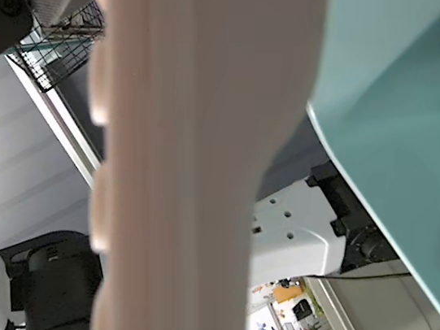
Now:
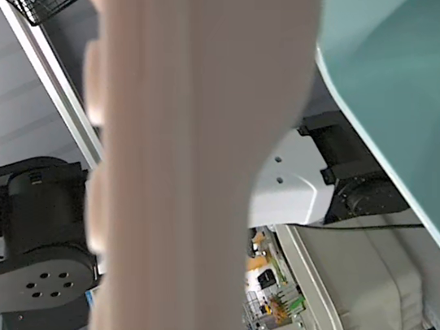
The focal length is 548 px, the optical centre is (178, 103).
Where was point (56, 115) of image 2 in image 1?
[71, 167]
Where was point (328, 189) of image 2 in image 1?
[339, 241]
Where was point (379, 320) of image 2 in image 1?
out of view
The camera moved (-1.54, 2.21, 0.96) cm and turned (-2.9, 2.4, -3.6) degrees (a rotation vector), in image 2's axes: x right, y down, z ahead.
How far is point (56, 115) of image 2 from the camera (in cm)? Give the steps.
In image 1: (71, 167)
Lens distortion: small, but non-square pixels can throw off triangulation
Estimated depth ≈ 74.2 cm
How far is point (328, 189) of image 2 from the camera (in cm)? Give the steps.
In image 1: (339, 241)
Lens distortion: small, but non-square pixels can throw off triangulation
Estimated depth ≈ 46.3 cm
